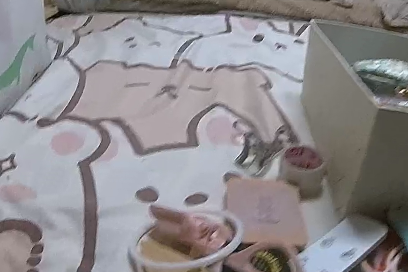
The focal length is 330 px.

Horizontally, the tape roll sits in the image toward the right.
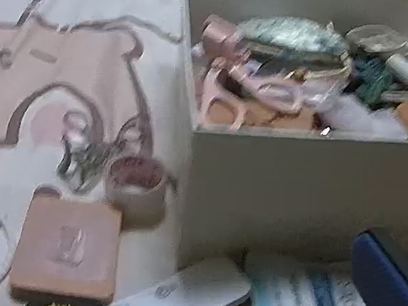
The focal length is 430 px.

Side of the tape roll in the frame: left.
